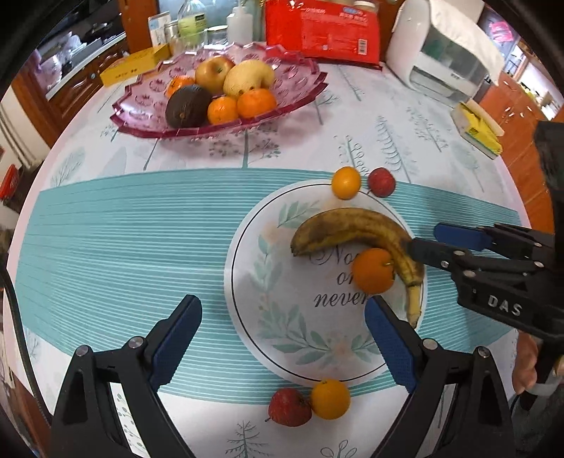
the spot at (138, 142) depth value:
23.7 centimeters
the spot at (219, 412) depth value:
13.4 centimeters
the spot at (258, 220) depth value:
20.3 centimeters
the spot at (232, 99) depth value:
21.7 centimeters
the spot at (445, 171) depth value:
26.3 centimeters
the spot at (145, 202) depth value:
20.2 centimeters
